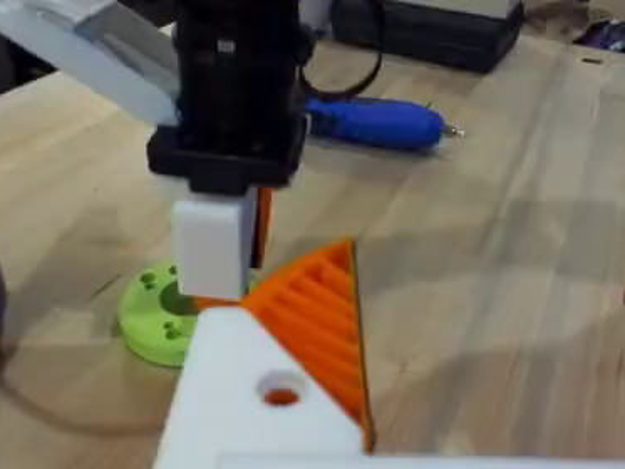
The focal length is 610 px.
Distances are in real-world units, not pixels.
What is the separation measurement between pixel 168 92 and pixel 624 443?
1.004ft

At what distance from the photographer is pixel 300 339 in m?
0.153

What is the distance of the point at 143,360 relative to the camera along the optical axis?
1.239 feet

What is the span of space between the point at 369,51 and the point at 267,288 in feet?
2.397

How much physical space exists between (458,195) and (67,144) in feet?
1.219

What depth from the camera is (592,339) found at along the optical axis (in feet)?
1.296

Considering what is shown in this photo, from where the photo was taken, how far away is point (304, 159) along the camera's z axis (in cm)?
58.3

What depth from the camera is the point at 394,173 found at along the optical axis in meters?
0.566

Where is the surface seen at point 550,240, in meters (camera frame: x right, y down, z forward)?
(0.194, 0.005, 0.485)

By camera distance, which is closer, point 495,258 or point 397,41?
point 495,258

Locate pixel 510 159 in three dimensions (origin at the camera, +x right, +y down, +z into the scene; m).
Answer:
(0.196, -0.074, 0.592)

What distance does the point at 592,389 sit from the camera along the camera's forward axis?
36.1 cm

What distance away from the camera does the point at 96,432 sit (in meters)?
0.336

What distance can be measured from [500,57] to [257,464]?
0.790 meters

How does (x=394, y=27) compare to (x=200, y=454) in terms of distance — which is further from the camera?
(x=394, y=27)

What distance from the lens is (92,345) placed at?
38.8 centimetres

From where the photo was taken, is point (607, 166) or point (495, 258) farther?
point (607, 166)

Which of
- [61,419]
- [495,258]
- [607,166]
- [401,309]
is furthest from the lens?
[607,166]

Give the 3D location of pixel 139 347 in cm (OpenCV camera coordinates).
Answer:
(-10.2, 6.7, 37.0)

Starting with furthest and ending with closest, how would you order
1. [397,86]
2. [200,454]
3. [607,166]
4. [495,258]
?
[397,86], [607,166], [495,258], [200,454]

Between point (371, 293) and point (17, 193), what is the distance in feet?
1.032

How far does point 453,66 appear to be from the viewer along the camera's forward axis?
793 millimetres

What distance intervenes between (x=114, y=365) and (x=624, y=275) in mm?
367
